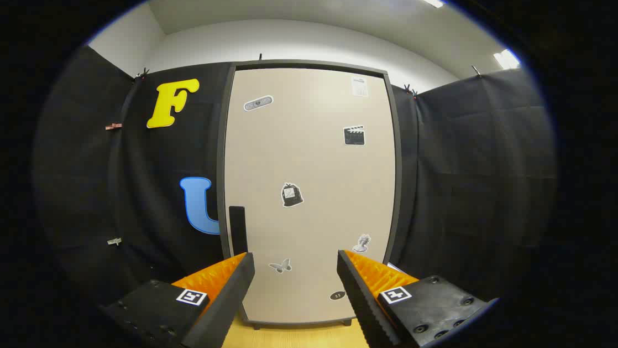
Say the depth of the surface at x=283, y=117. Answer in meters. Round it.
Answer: 0.32 meters.
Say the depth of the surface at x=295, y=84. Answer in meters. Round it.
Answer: 0.32 meters.
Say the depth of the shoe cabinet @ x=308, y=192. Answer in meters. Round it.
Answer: 0.33 meters.
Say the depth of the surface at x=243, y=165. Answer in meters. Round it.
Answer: 0.32 meters.
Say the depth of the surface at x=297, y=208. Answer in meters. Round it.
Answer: 0.32 meters.
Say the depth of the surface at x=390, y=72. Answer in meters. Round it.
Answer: 0.94 meters.
